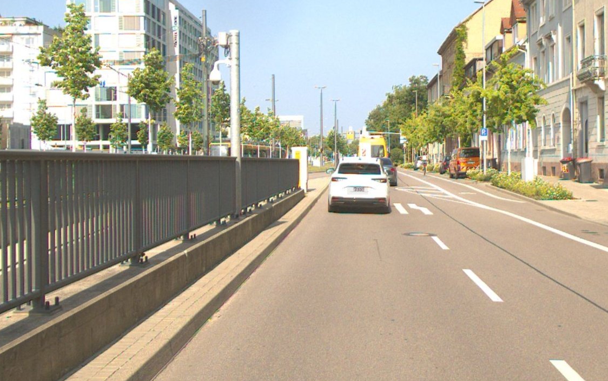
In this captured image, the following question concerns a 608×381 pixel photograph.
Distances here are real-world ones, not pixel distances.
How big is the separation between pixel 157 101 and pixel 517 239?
23034 mm

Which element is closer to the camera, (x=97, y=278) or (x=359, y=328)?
(x=97, y=278)

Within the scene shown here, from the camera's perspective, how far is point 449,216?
2520cm

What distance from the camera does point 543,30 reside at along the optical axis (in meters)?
51.8

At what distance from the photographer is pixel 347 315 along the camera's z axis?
8.94 m

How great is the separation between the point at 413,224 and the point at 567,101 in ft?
89.8

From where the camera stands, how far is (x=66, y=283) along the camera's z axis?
633cm

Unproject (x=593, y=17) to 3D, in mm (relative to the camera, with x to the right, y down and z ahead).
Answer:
(13753, -7839, 40427)

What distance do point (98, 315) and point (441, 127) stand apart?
2850 inches

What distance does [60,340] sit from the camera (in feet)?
18.2

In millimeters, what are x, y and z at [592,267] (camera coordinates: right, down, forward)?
(4465, 1144, 13266)

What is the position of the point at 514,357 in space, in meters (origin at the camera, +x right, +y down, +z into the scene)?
(1.69, 1.28, 6.97)

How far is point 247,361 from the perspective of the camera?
23.1ft

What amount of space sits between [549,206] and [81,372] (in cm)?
2600

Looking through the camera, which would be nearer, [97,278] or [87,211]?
[87,211]

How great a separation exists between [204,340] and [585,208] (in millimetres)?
22294

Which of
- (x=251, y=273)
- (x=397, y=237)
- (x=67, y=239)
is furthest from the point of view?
(x=397, y=237)

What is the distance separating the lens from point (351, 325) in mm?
8399

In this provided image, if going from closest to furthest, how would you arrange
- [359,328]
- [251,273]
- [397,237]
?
1. [359,328]
2. [251,273]
3. [397,237]

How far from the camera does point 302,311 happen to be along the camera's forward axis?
907cm

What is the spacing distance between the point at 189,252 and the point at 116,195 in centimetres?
227

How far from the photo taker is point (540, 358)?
6991 millimetres

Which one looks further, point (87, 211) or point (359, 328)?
point (359, 328)
